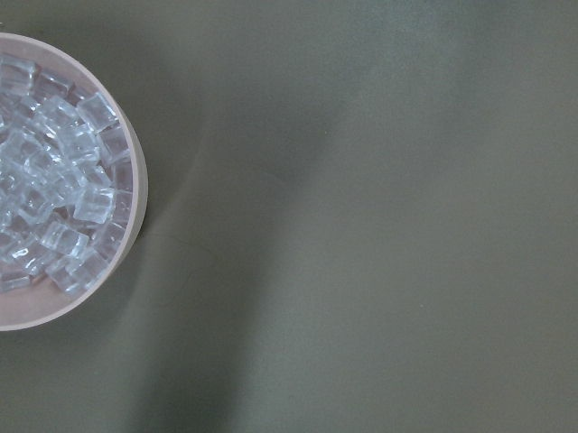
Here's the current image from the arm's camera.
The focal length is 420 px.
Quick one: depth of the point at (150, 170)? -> About 37.0 centimetres
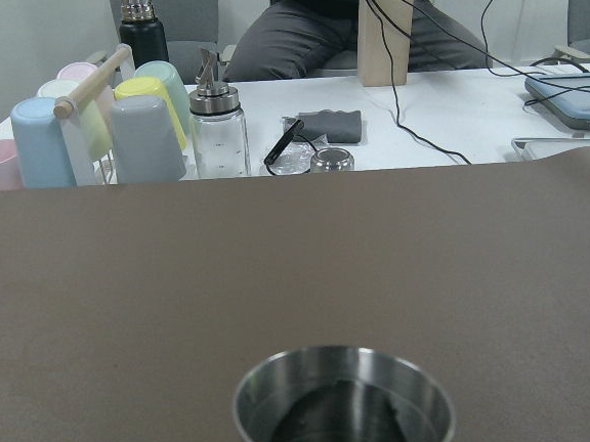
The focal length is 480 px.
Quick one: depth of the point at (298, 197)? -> About 42.4 centimetres
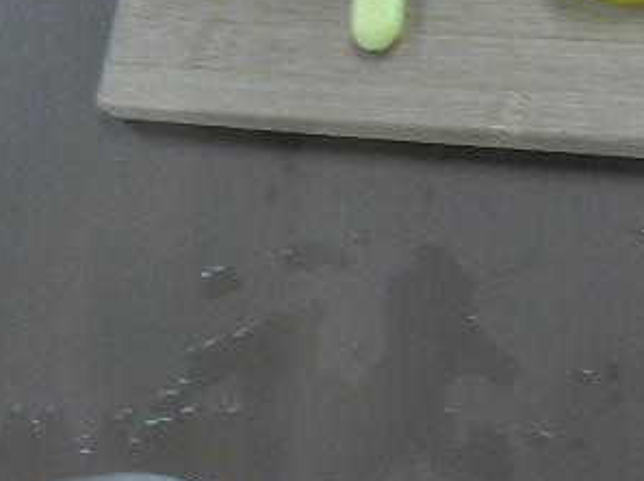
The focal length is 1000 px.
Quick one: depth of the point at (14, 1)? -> About 51.0 centimetres
